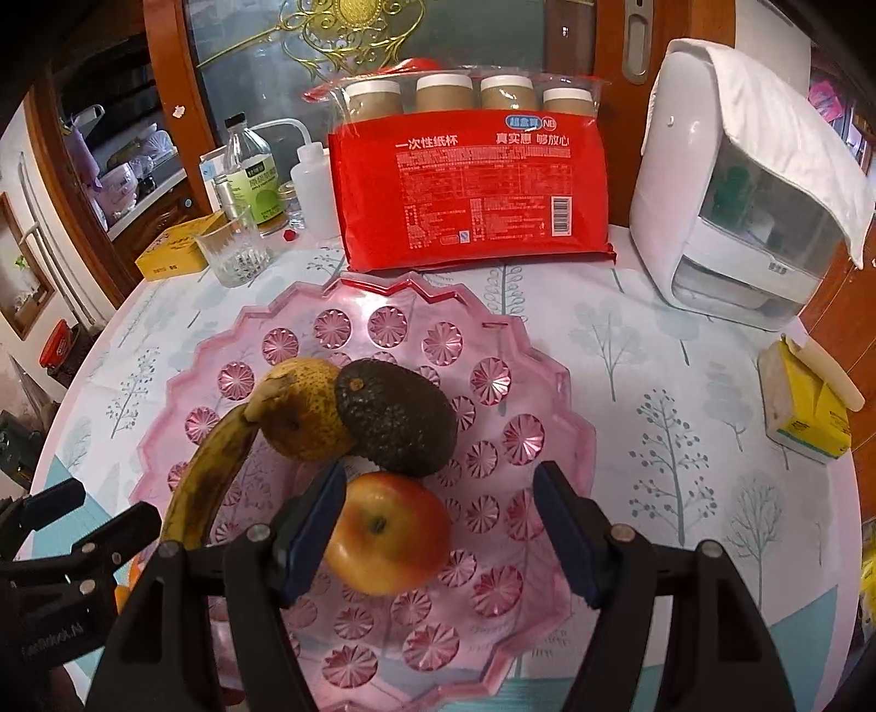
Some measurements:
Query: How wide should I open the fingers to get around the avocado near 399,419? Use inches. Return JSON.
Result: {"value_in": 3}
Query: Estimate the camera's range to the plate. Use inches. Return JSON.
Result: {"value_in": 5}
